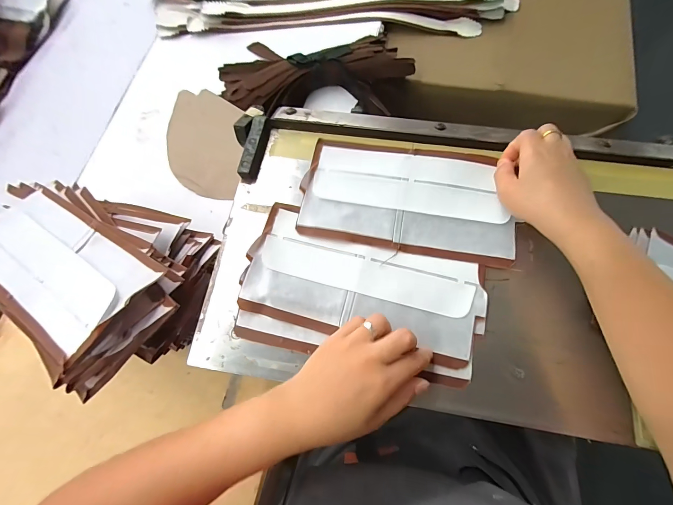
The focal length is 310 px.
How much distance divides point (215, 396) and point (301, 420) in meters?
0.233

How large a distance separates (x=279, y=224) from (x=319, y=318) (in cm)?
11.1

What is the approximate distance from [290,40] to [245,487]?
72.9 cm

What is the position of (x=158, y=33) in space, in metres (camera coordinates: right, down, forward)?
(-0.360, -0.443, 0.634)

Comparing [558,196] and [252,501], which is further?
[252,501]

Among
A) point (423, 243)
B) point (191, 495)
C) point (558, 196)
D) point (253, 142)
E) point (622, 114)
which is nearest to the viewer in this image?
point (191, 495)

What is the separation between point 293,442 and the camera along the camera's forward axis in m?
0.229

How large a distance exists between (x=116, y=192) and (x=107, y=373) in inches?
12.01

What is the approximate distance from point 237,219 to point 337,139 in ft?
0.491

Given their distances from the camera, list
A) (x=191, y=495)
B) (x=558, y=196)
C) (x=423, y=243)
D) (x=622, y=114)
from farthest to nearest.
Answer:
(x=622, y=114) → (x=423, y=243) → (x=558, y=196) → (x=191, y=495)

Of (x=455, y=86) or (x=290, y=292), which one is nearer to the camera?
(x=290, y=292)

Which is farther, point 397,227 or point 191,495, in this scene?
point 397,227

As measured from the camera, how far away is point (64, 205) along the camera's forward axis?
1.174 ft

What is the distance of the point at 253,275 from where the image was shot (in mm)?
319

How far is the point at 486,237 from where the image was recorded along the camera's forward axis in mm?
325

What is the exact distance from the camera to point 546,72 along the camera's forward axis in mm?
581

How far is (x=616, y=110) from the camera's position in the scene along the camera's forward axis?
544 millimetres

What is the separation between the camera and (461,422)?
426 millimetres

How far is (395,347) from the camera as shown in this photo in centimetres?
24.8

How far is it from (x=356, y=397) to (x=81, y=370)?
24.2 centimetres

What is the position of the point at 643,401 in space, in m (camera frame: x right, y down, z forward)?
(0.235, 0.114, 0.240)

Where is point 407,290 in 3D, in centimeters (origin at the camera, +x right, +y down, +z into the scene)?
(7.1, 3.7, 31.2)

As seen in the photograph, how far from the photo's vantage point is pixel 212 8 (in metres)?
0.617
